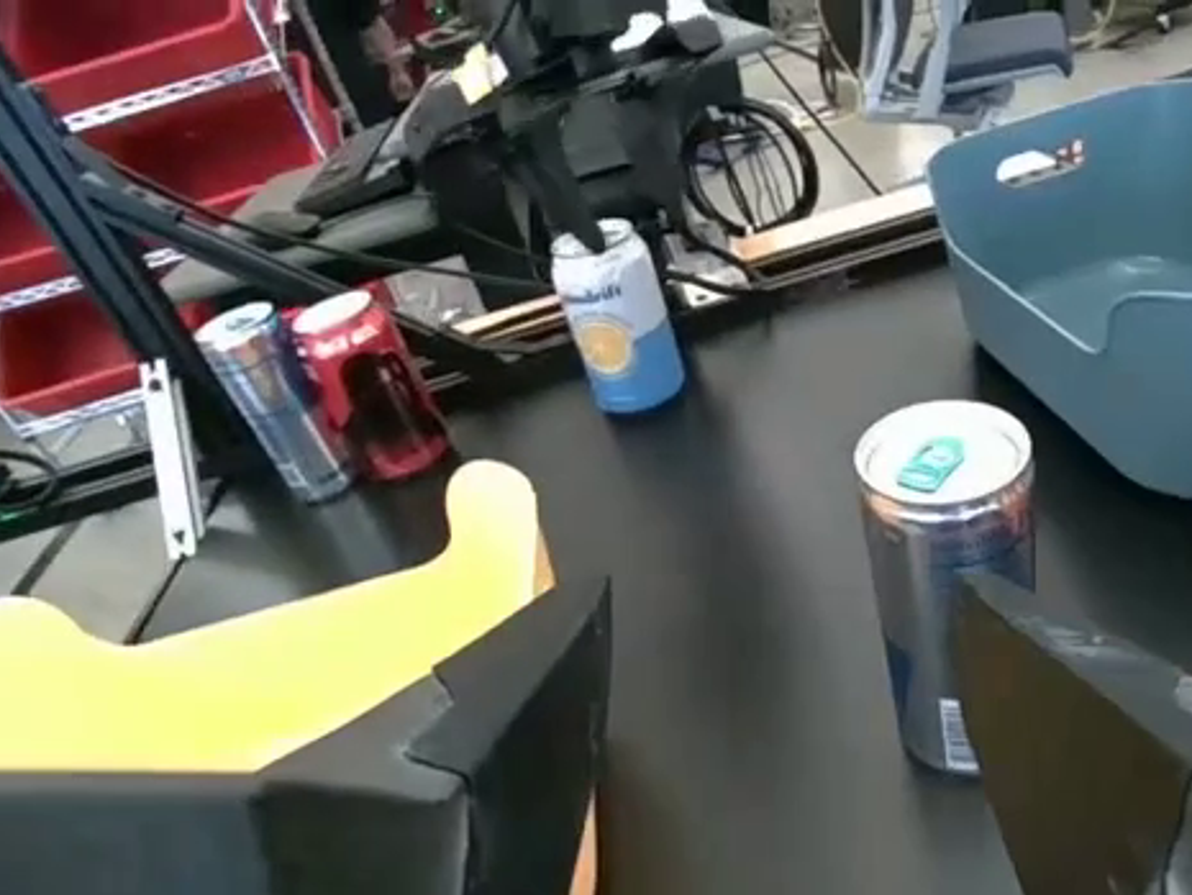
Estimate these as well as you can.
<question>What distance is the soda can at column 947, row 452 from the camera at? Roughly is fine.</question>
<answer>Roughly 0.26 m.</answer>
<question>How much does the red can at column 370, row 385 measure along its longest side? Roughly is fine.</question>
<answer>Roughly 0.13 m.</answer>
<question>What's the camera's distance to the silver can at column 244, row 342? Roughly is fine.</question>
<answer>Roughly 0.53 m.</answer>
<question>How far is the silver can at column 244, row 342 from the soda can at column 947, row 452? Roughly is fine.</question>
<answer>Roughly 0.46 m.</answer>
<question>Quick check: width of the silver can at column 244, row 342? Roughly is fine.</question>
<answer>Roughly 0.05 m.</answer>
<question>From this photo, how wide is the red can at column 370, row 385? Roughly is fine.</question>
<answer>Roughly 0.07 m.</answer>
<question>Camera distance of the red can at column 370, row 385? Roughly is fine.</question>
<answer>Roughly 0.56 m.</answer>
